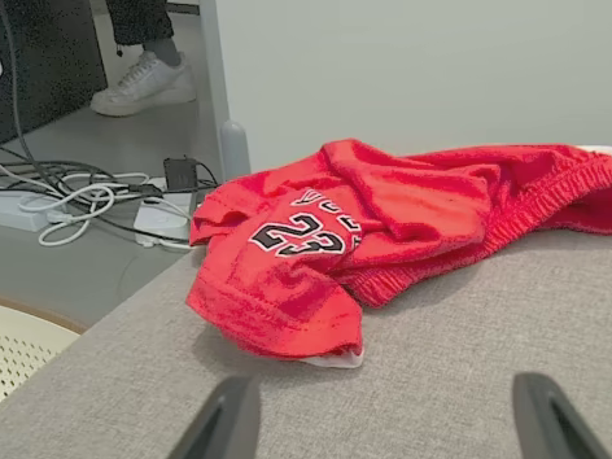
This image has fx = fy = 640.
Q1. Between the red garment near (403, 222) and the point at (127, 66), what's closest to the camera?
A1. red garment near (403, 222)

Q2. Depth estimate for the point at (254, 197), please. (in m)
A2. 0.367

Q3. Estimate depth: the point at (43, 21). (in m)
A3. 1.857

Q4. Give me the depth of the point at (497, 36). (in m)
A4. 0.755

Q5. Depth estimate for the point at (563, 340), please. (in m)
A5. 0.255

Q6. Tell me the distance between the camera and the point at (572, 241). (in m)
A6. 0.331

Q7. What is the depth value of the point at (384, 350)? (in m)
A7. 0.265

